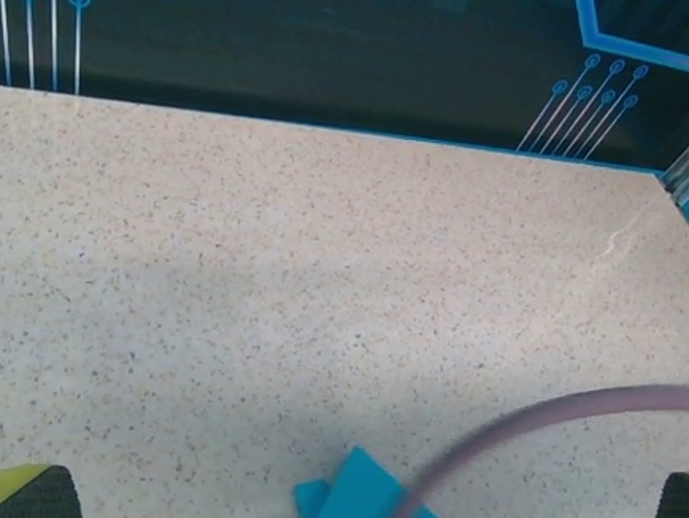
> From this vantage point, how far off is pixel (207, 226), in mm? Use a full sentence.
Pixel (207, 226) is at a depth of 513 mm.
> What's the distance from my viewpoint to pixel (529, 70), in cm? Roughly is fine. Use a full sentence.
The depth of pixel (529, 70) is 68 cm.
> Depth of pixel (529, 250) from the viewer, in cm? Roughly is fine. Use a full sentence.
The camera is separated from pixel (529, 250) by 64 cm.
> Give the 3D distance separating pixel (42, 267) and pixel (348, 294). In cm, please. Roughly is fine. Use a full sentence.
Pixel (42, 267) and pixel (348, 294) sit about 23 cm from each other.
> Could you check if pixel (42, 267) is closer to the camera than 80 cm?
Yes.
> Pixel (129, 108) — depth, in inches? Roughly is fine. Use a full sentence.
Measured from the camera, pixel (129, 108) is 22 in away.
